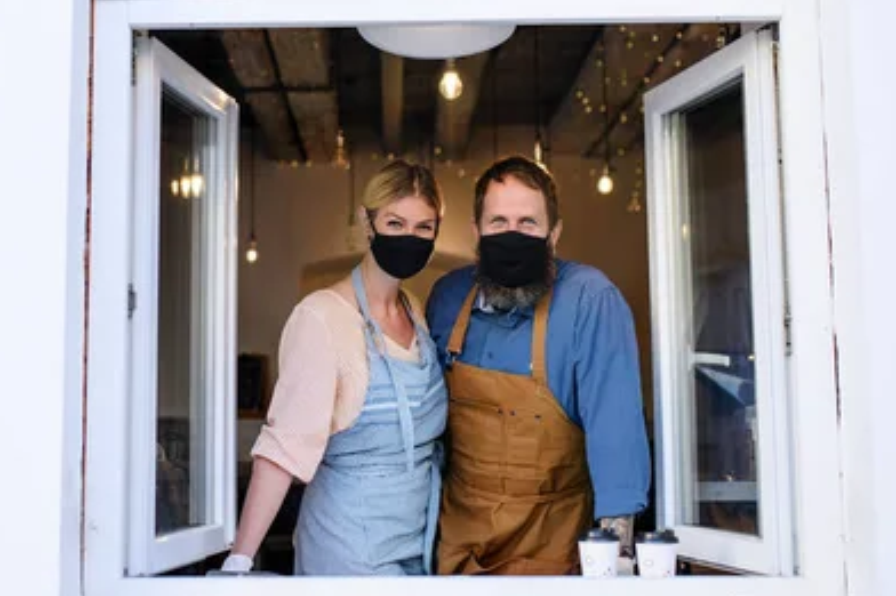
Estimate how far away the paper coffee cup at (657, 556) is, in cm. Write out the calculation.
Edges: (657, 530), (656, 578)
True size ≈ 10.9 cm
Size in pixels = sqrt((657 - 656)^2 + (578 - 530)^2) = 48 px
Focal length ≈ 1610 px
Depth = focal length * true size / size in pixels = 1610 * 10.9 / 48 = 365.6 cm
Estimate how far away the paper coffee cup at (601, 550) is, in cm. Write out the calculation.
Edges: (598, 528), (598, 577)
True size ≈ 11.4 cm
Size in pixels = 577 - 528 = 49 px
Depth = focal length * true size / size in pixels = 1610 * 11.4 / 49 = 374.6 cm
